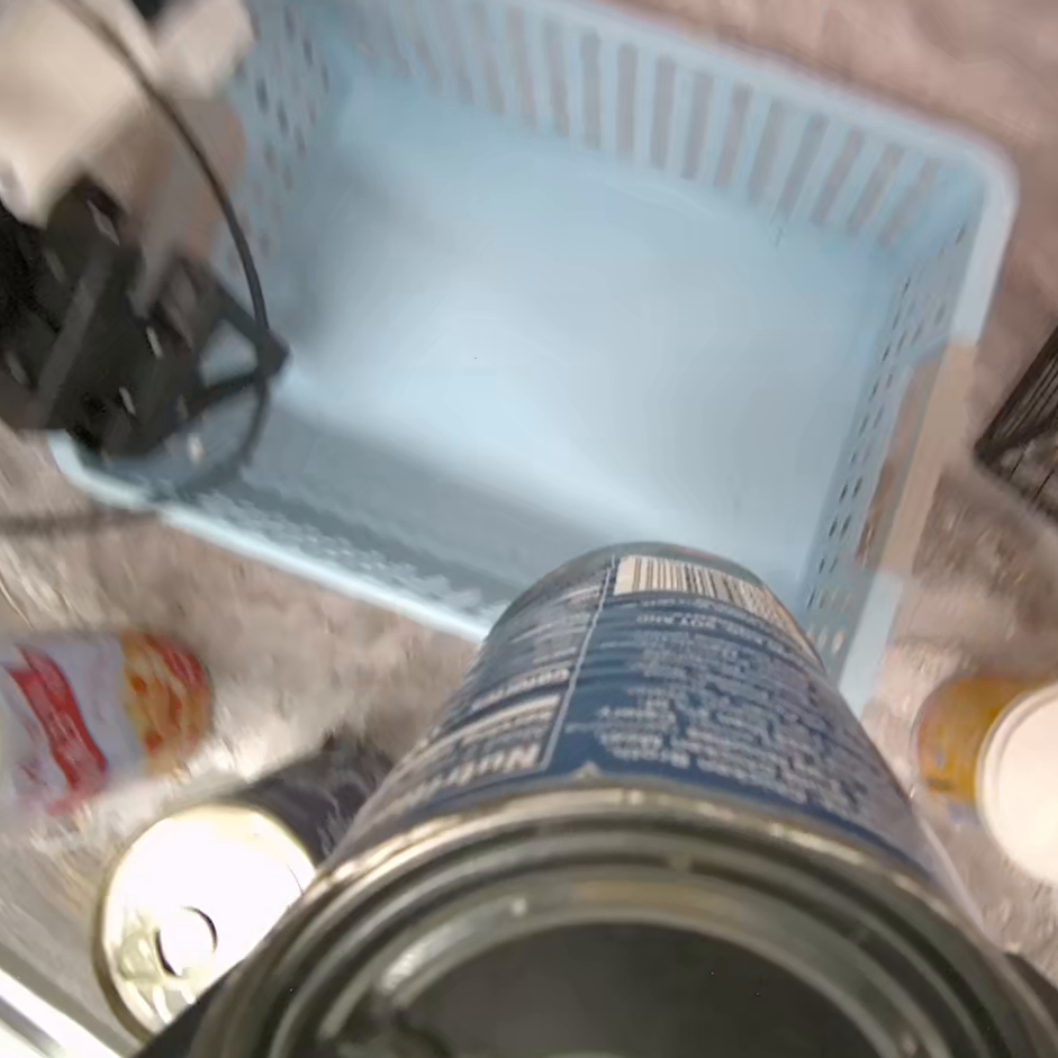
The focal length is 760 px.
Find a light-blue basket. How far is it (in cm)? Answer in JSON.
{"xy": [627, 270], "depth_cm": 35.1}
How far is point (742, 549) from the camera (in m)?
0.34
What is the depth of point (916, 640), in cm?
34.2
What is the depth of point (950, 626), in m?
0.34
